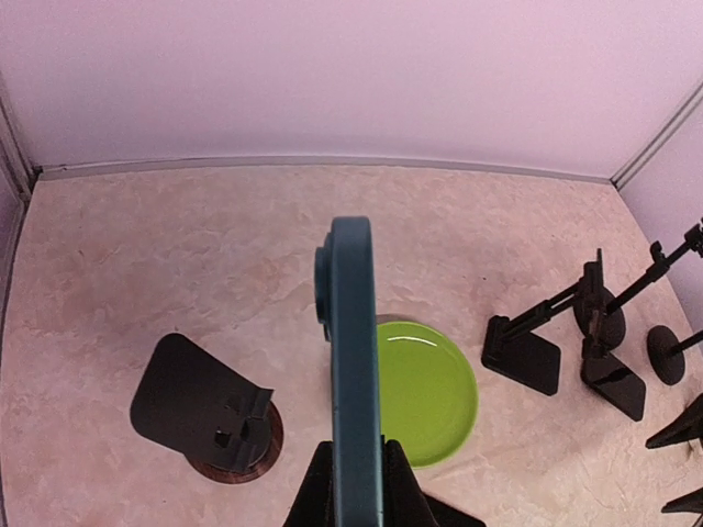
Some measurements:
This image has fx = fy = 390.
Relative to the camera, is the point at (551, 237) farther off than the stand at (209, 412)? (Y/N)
Y
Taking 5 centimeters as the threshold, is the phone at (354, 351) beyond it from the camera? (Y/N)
Y
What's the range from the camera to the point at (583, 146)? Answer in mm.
around 668 millimeters
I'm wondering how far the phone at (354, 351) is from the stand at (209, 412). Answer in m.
around 0.207 meters
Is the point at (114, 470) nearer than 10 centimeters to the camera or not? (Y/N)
N
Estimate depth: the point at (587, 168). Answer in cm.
around 75.1 centimeters
